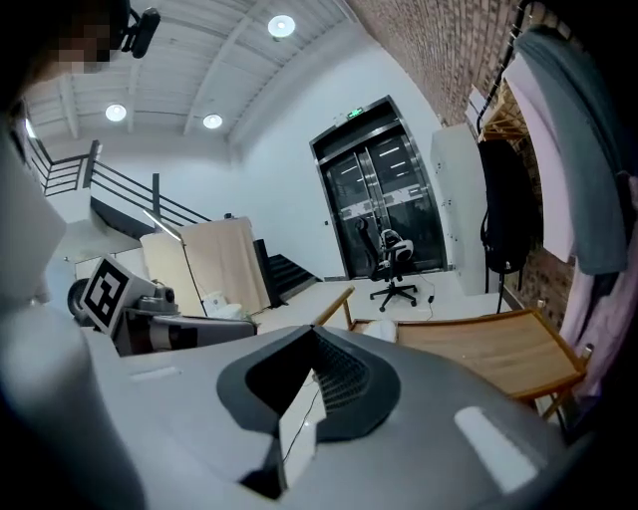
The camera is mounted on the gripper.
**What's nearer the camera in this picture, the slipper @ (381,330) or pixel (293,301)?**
I'd say the slipper @ (381,330).

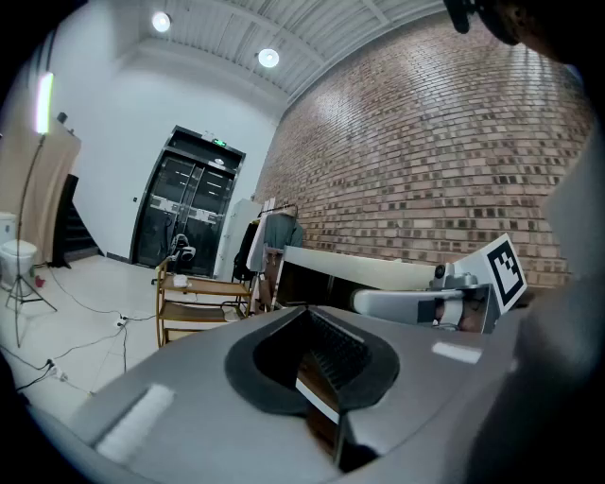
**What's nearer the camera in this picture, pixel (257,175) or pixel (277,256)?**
I'd say pixel (277,256).

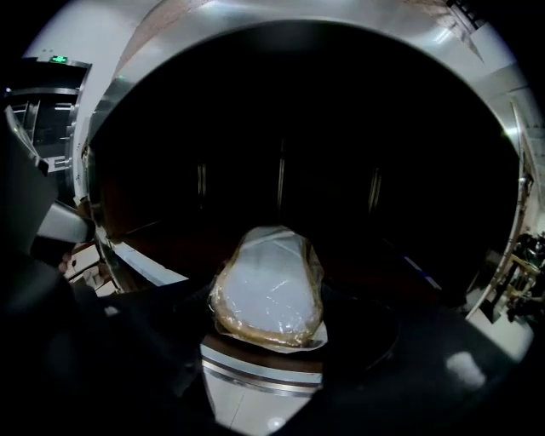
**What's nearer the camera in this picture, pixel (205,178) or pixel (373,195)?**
I'd say pixel (373,195).

